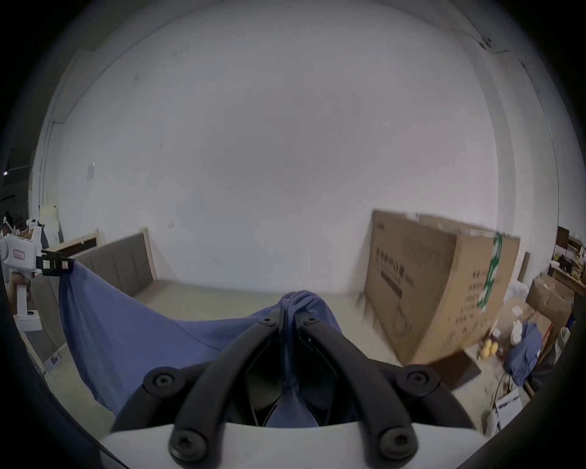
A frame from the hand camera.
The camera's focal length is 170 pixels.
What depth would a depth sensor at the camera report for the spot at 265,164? around 0.883 meters
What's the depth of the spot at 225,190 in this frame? around 0.923 meters
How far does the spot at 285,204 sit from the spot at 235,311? around 0.624 meters
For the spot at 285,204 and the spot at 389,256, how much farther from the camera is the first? around 0.223 meters
